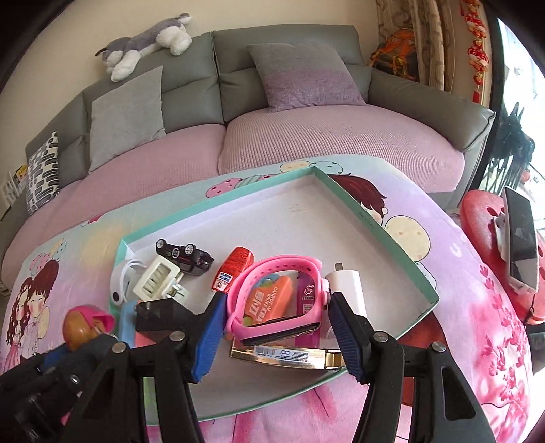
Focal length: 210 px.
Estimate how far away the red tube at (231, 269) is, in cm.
19.5
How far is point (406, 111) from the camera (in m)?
0.609
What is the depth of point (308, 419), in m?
0.112
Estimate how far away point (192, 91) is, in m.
0.691
